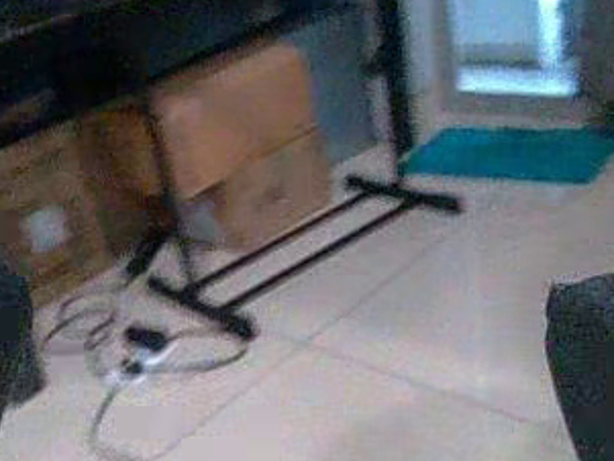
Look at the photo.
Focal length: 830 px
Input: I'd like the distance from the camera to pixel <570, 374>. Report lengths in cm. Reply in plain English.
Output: The range from the camera to pixel <570, 374> is 10.3 centimeters.
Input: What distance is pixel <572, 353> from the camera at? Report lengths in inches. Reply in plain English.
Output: In camera coordinates, pixel <572, 353> has a depth of 3.9 inches.
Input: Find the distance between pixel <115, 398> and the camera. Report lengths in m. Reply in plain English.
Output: From where the picture was taken, pixel <115, 398> is about 1.554 meters away.
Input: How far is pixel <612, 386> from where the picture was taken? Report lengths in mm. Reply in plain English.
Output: The distance from the camera to pixel <612, 386> is 91 millimeters.
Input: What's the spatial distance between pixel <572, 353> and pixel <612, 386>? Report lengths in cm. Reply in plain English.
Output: The distance from pixel <572, 353> to pixel <612, 386> is 1.0 centimeters.
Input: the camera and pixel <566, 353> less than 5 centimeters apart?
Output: no
